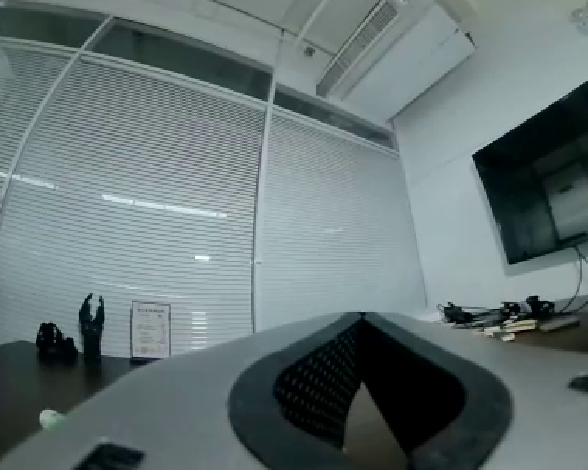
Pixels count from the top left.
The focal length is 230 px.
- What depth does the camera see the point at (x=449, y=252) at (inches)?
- 57.5 inches
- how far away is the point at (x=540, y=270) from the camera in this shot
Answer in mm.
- 861 millimetres
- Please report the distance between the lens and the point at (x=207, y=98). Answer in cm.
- 131.8 centimetres
